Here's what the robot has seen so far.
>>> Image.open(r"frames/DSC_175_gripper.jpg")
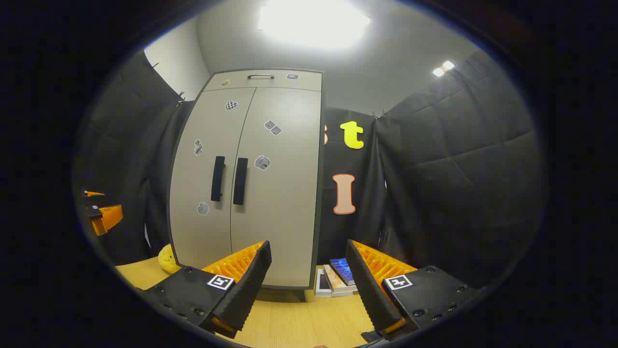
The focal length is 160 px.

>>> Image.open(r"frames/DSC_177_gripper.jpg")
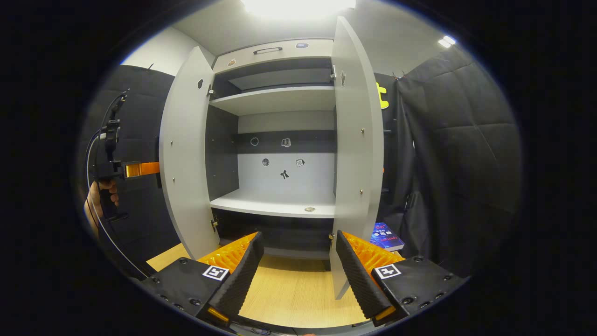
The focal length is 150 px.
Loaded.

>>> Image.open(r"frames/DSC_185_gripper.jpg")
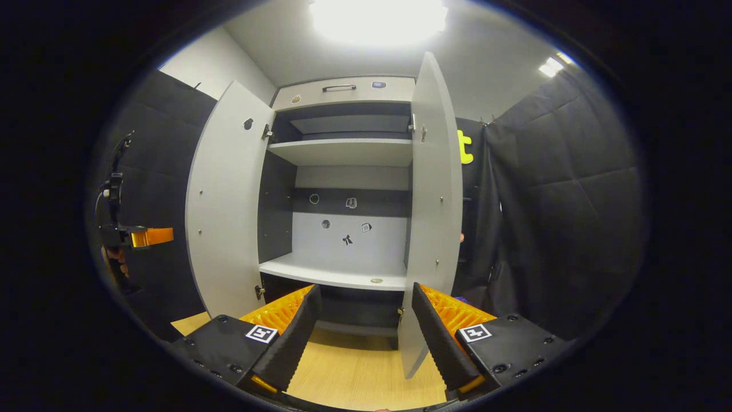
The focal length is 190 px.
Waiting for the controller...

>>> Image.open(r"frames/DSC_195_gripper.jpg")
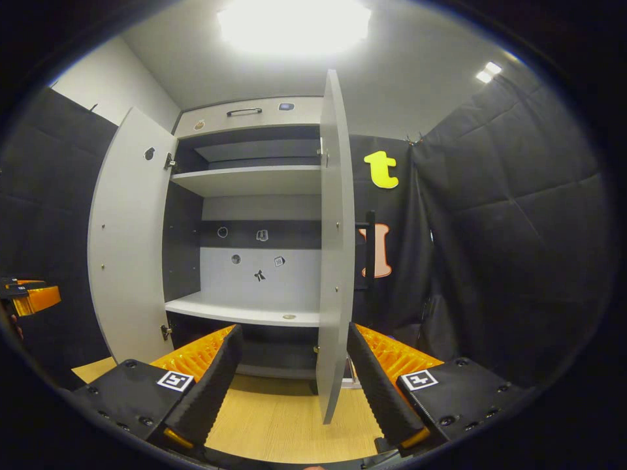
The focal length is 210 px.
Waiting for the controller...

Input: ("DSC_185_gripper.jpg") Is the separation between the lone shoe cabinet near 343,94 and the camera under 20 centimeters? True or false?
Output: False.
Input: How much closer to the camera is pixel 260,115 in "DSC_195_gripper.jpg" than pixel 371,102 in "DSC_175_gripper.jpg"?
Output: 63.4 centimeters.
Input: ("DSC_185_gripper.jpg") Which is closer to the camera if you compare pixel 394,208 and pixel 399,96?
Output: Pixel 399,96.
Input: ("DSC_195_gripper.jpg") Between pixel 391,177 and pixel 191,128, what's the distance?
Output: About 92.8 centimeters.
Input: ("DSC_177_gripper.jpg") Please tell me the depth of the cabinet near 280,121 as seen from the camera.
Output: About 65.2 centimeters.
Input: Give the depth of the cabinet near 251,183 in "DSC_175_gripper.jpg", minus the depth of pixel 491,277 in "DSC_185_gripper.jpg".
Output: -34.4 centimeters.
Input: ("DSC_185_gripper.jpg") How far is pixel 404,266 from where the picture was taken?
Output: About 65.1 centimeters.
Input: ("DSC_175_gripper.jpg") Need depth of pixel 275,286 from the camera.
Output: About 37.3 centimeters.
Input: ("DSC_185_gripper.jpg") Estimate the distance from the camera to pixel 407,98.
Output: About 44.9 centimeters.
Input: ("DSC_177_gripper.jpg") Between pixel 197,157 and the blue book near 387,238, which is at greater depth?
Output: The blue book near 387,238.
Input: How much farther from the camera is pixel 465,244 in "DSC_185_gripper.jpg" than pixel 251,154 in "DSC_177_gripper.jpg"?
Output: 16.4 centimeters.
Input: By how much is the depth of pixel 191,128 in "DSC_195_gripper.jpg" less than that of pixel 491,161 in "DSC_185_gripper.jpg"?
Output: 32.1 centimeters.
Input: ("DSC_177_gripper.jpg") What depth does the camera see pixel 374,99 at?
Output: About 14.9 centimeters.
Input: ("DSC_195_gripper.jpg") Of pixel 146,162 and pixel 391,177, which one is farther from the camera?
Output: Pixel 391,177.
